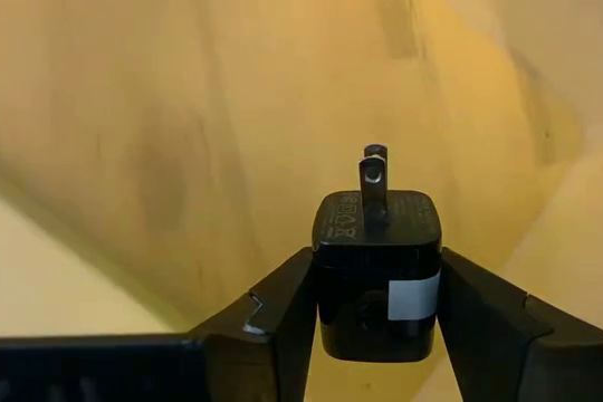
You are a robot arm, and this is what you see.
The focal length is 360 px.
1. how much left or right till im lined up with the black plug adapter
0.003m to the left
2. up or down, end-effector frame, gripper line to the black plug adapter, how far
0.018m up
